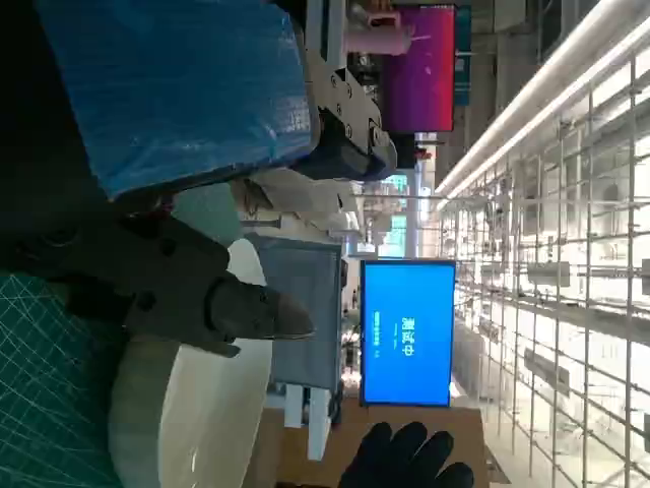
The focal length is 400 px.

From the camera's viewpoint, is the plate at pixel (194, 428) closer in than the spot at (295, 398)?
Yes
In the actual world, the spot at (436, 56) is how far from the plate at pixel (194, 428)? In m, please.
2.04
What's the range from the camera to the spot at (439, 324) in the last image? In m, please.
1.48
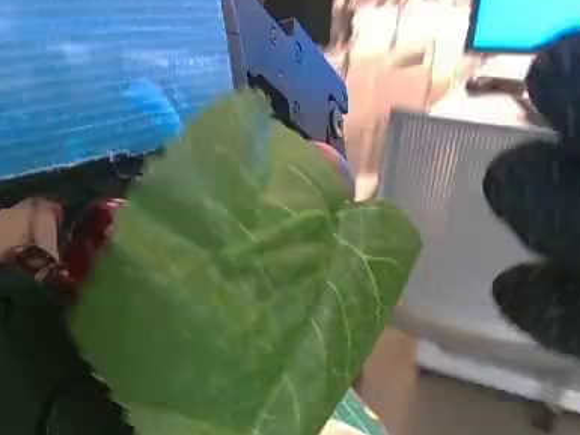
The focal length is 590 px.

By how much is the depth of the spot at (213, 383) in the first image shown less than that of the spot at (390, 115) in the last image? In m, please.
0.51
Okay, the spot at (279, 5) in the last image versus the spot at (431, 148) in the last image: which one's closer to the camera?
spot at (431, 148) in the last image
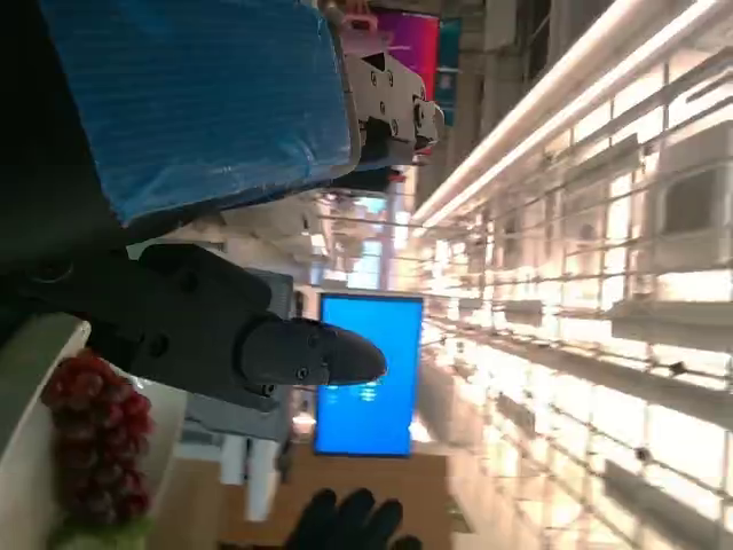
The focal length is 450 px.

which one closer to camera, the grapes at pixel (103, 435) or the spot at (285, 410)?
grapes at pixel (103, 435)
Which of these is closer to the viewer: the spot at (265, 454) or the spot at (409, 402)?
spot at (265, 454)
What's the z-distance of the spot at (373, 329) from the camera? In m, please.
1.51
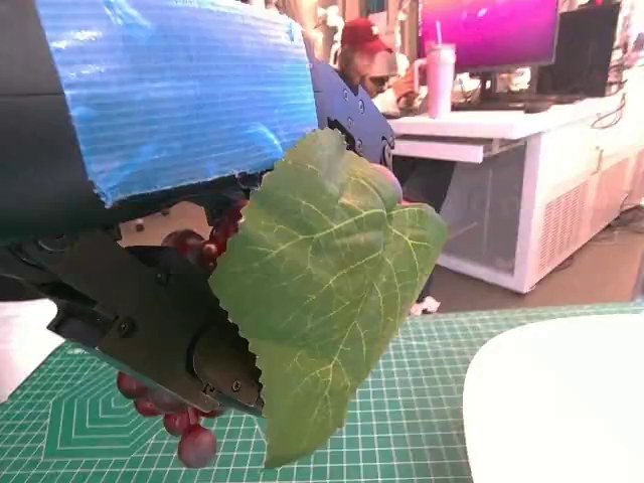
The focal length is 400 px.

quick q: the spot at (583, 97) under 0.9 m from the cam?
No
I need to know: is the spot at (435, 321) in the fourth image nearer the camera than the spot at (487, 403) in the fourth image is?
No
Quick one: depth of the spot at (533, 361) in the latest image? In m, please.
0.25
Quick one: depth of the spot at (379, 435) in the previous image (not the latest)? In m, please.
1.51
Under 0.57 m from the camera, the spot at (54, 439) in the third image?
Yes
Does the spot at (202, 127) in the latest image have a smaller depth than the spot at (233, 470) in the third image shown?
Yes
